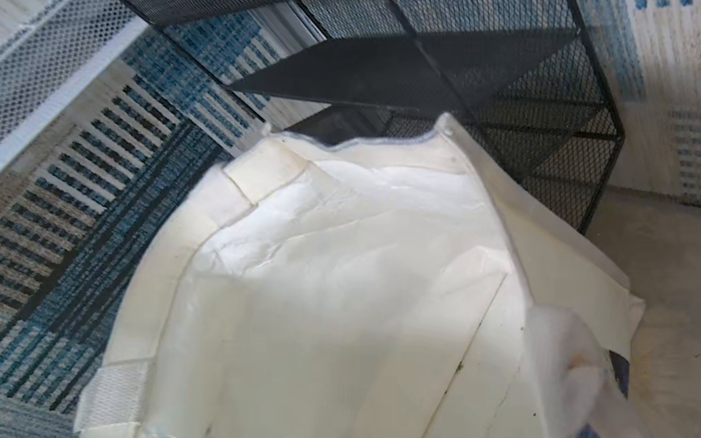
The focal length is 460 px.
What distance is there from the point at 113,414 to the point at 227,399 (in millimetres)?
70

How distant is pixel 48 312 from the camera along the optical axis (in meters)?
0.561

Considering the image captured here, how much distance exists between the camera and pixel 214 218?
0.358 m

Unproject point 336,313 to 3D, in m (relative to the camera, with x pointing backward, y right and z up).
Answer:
(-0.392, -0.007, -0.073)

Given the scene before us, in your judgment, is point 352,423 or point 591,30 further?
point 352,423

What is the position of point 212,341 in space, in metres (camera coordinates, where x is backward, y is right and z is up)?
(-0.360, -0.093, -0.082)

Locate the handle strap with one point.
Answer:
[622,430]

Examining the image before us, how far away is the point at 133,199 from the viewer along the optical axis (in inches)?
22.85

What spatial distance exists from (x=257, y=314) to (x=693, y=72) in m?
0.372

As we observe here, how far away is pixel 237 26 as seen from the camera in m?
0.604

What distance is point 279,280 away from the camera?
1.240 feet

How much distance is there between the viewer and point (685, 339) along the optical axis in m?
0.319

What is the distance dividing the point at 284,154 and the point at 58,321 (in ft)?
1.294

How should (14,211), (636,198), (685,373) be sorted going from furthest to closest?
(14,211)
(636,198)
(685,373)

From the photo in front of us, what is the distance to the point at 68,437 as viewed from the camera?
597 mm

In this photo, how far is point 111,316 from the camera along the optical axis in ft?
1.948

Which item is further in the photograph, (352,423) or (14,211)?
(14,211)

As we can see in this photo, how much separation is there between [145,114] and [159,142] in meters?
0.031
